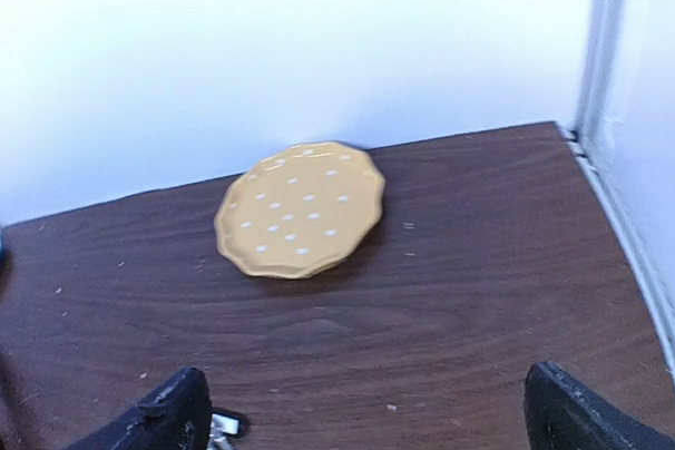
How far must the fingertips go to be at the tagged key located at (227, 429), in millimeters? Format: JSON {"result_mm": 275}
